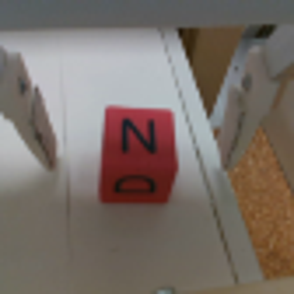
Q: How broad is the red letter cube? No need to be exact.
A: 3 centimeters
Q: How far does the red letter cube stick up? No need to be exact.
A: 3 centimeters
